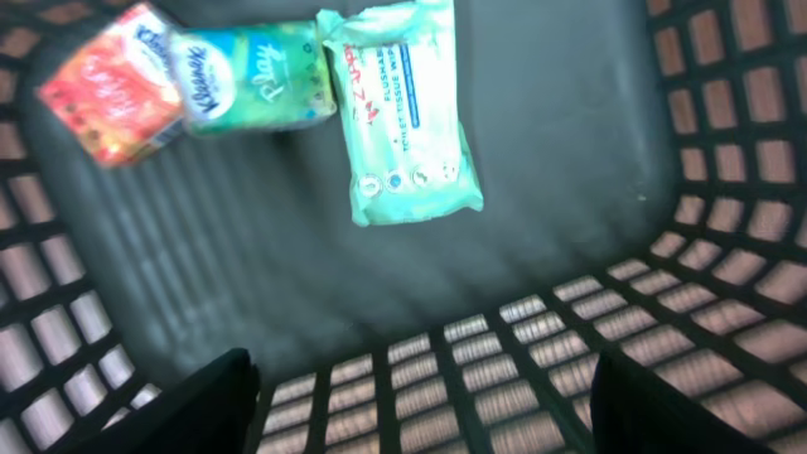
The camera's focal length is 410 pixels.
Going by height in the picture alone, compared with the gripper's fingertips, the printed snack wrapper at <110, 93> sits higher.
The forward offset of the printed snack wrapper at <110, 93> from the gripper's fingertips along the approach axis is 148 mm.
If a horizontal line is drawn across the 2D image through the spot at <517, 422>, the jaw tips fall above it.
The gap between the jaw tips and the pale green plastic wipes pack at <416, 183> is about 154 mm.
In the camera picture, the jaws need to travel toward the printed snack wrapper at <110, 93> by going up.
